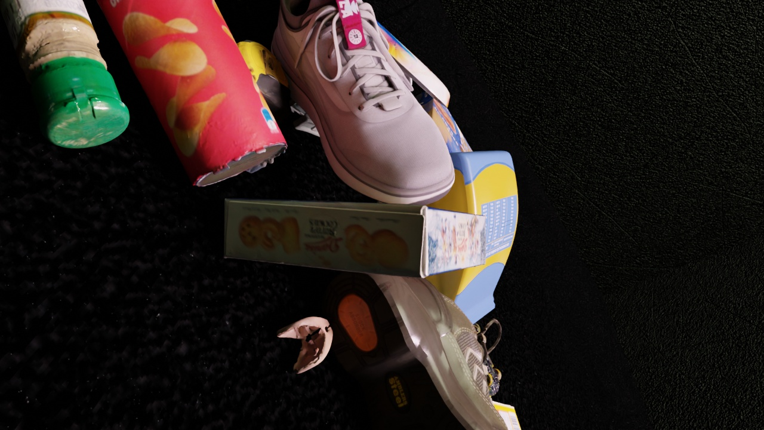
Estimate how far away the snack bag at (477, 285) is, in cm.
65.1
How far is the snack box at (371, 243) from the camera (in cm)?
39.3
